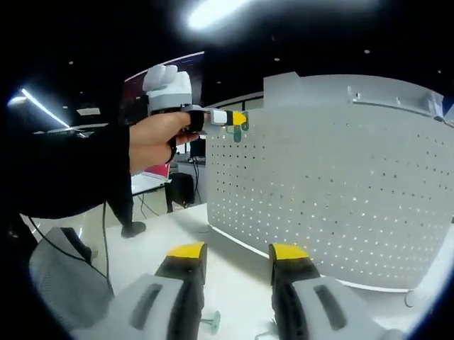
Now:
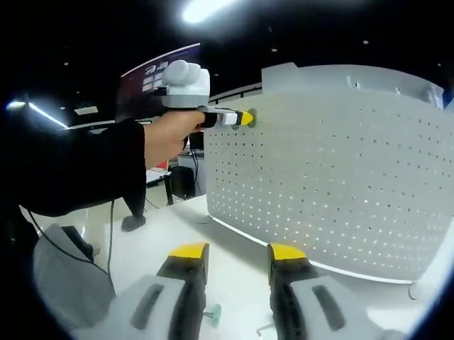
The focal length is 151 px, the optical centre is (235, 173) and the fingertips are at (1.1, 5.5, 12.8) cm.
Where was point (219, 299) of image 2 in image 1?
[218, 307]
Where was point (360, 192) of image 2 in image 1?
[358, 206]
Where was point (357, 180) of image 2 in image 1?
[355, 195]
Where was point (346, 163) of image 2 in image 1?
[344, 177]
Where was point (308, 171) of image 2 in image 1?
[308, 185]
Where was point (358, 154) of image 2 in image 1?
[356, 167]
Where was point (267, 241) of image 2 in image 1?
[268, 245]
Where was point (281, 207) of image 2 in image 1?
[280, 219]
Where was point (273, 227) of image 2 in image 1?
[272, 238]
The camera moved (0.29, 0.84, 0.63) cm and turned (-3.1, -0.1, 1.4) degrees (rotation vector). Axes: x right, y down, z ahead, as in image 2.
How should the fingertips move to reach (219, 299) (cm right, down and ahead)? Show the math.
Match in image 1: (218, 307)
Lens distortion: too large to triangulate
Depth ~ 20.1 cm
Right of the camera ~ -3.0 cm
Down from the camera ~ 23.0 cm
From the fingertips = (right, down, depth) - fingertips = (-3.0, 23.0, 20.1) - (1.1, 5.5, 12.8) = (-4.1, 17.5, 7.3) cm
Would the fingertips close on that exact spot? no
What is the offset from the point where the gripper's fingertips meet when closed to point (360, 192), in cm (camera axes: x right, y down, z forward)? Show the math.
Match in image 1: (358, 206)
Lens distortion: too large to triangulate
Depth ~ 19.2 cm
Right of the camera ~ 21.5 cm
Down from the camera ~ 3.2 cm
From the fingertips = (right, down, depth) - fingertips = (21.5, 3.2, 19.2) - (1.1, 5.5, 12.8) = (20.4, -2.3, 6.4) cm
Would the fingertips close on that exact spot? no
